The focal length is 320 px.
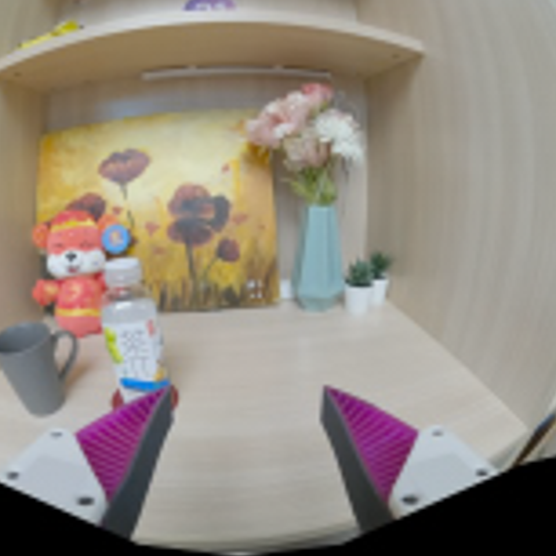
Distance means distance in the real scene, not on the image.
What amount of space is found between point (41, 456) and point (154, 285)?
0.538 m

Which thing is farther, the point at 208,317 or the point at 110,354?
the point at 208,317

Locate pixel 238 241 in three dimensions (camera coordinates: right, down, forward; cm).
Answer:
(-7.6, -7.0, 60.3)

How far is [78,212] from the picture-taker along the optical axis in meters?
0.476

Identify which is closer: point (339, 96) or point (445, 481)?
point (445, 481)

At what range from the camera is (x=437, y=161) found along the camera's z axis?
451 millimetres

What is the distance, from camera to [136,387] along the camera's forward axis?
313mm

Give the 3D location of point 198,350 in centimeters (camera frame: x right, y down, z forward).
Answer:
(-12.4, 11.6, 48.4)

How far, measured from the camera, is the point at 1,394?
302mm

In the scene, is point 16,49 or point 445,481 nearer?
point 445,481

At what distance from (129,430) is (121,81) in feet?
2.284

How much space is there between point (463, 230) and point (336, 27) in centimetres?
36.1

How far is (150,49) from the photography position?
398mm

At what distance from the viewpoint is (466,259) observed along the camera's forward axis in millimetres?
417

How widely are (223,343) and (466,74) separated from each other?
22.63 inches

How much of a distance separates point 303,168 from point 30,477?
576 mm

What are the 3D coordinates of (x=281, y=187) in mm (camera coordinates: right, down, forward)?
(11, -195, 665)

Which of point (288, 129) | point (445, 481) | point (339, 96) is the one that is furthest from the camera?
point (339, 96)

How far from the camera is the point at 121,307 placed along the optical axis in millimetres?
285

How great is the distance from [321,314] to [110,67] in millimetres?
638

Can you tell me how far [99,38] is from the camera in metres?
0.305

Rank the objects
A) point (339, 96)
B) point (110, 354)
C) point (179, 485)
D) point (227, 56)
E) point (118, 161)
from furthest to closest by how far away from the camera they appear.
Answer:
1. point (339, 96)
2. point (118, 161)
3. point (227, 56)
4. point (110, 354)
5. point (179, 485)

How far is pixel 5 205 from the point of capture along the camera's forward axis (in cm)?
39.6
